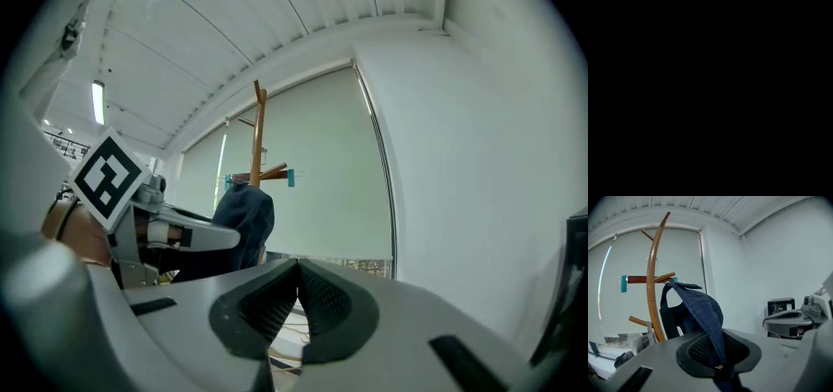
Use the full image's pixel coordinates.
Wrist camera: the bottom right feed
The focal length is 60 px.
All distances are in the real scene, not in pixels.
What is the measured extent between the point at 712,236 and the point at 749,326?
1.74 m

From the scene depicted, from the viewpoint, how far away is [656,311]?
19.7 cm

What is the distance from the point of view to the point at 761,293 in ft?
3.61

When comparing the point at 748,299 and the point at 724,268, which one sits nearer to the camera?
the point at 724,268

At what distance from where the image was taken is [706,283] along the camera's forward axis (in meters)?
0.96

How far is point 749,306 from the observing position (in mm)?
1056

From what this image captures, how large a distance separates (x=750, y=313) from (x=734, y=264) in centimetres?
93.5

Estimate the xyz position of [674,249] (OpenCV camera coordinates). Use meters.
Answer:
(-0.550, -0.666, 0.814)

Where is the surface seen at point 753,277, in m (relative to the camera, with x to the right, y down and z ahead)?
(0.929, -0.360, 1.227)

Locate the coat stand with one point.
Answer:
[652,286]

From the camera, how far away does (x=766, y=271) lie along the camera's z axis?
1002mm

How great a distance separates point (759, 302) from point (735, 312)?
70.4 cm

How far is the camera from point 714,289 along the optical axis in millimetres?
787

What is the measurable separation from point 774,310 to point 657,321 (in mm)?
1215

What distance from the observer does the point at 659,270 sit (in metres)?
0.70

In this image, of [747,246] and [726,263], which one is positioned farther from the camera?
[747,246]

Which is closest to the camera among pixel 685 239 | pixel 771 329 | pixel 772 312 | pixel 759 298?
pixel 771 329

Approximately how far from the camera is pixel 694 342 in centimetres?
6.2

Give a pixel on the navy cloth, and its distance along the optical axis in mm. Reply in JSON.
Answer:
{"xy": [704, 312], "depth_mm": 95}
